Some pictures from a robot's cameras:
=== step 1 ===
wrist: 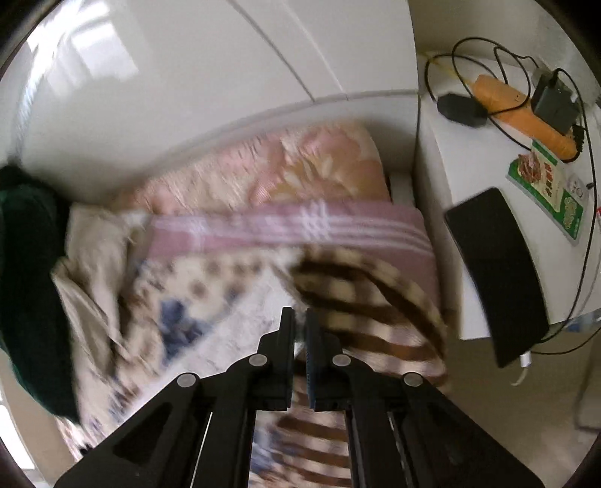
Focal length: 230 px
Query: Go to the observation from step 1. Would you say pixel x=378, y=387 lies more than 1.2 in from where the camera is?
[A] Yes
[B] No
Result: A
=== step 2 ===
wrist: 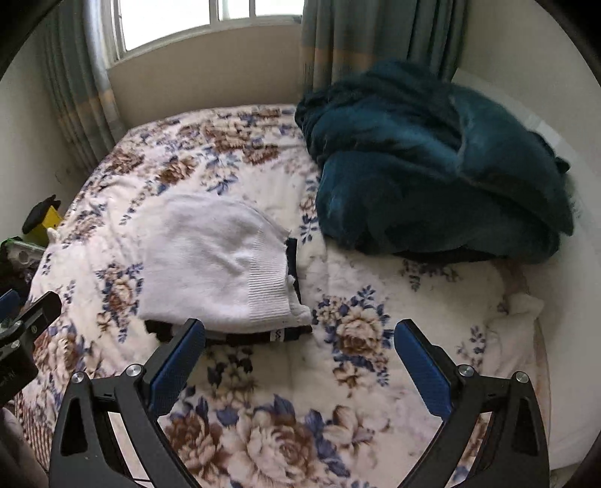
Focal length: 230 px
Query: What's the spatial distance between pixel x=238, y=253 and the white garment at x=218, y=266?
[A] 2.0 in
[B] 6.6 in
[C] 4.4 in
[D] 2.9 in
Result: A
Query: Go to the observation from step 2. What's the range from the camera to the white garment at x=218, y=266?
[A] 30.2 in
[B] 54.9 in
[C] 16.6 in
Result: C
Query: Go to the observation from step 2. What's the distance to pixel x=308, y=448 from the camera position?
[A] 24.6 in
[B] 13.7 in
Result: B
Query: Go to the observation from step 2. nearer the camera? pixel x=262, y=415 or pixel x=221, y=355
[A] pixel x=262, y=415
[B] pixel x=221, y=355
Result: A
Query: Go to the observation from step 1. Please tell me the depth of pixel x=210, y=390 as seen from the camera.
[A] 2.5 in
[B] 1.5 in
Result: A
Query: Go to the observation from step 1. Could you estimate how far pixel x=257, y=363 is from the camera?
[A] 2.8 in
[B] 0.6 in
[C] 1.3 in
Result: A
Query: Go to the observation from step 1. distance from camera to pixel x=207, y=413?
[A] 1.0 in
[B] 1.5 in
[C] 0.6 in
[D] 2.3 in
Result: D
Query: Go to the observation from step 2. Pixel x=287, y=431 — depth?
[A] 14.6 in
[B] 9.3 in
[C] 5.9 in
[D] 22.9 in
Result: A
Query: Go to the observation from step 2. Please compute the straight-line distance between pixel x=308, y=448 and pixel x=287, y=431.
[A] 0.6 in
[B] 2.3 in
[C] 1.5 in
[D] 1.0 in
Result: B
